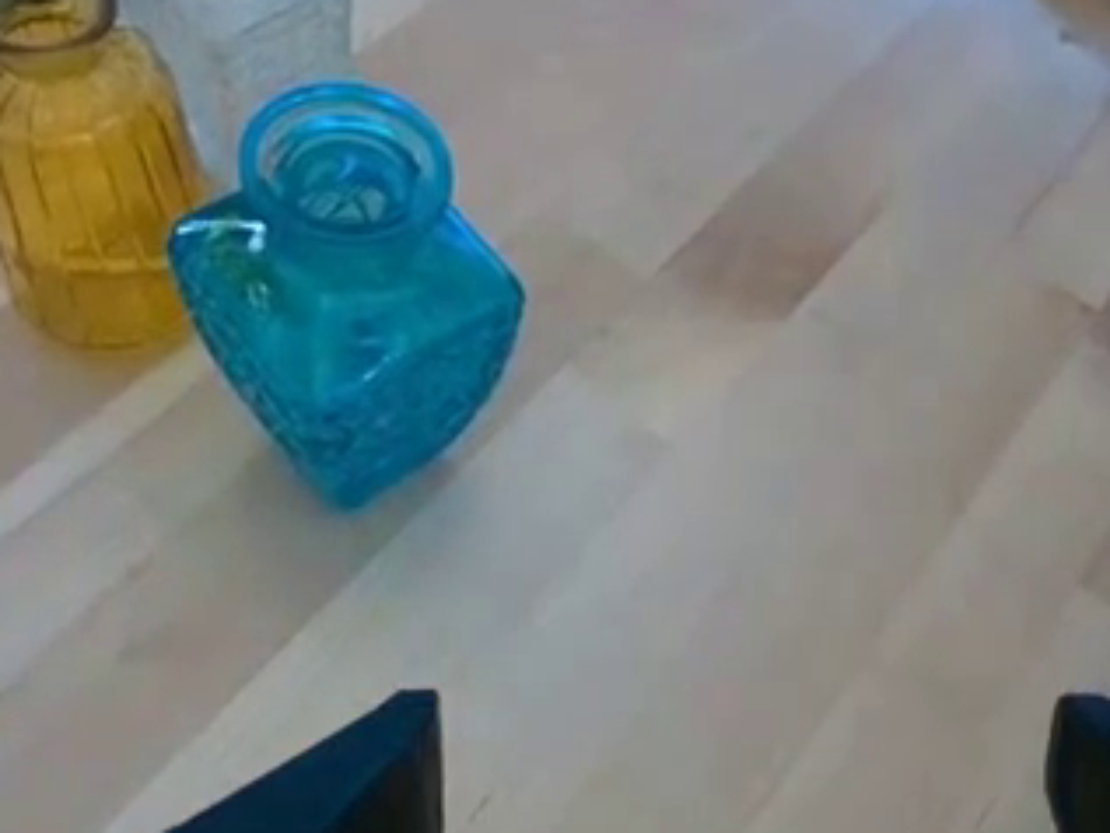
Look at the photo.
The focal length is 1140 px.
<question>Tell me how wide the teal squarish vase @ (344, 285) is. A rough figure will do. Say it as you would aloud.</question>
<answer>seven centimetres</answer>
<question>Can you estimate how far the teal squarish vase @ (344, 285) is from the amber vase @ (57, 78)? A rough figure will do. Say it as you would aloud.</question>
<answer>nine centimetres</answer>
